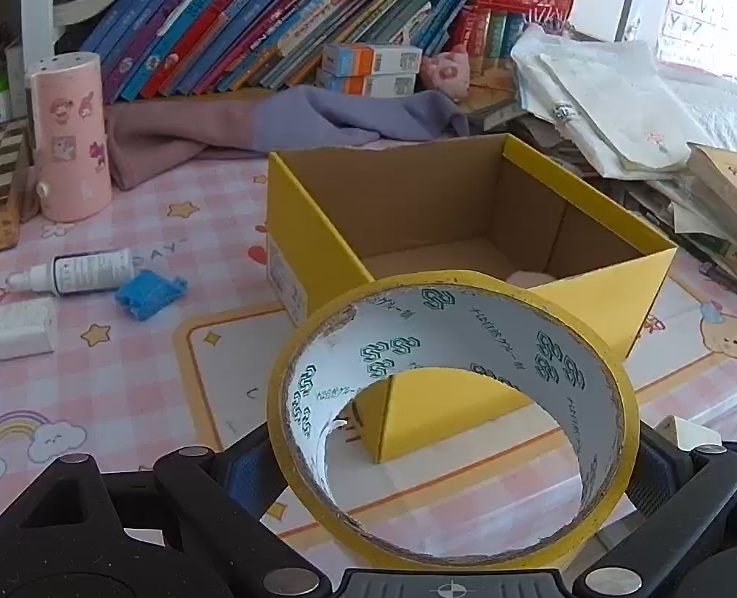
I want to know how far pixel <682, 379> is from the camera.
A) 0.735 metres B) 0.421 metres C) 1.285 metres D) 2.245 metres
B
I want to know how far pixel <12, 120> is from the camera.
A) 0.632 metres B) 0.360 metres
A
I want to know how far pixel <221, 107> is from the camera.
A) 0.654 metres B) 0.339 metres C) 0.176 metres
A
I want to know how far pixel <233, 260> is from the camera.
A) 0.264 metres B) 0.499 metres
B
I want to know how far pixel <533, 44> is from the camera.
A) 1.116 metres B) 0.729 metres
B
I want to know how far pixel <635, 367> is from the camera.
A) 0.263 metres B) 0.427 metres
B
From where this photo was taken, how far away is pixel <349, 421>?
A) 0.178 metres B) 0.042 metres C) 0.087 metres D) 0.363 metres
D
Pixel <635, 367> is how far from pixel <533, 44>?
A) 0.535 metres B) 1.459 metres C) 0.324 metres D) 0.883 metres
A
